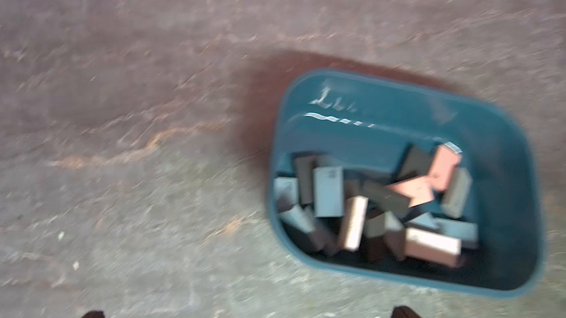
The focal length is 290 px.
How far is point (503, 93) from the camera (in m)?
0.364
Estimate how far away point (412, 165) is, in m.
0.312
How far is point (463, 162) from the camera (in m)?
0.325
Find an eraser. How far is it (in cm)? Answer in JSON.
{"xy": [453, 203], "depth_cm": 29.8}
